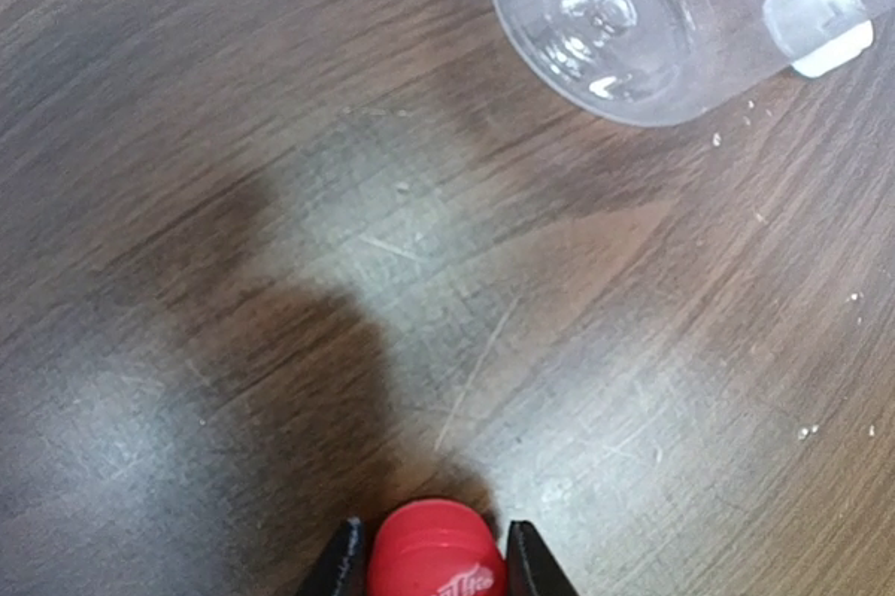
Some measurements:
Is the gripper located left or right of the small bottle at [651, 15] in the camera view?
left
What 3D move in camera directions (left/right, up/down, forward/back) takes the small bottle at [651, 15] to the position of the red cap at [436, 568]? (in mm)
left: 60, down: 125 and back: 35
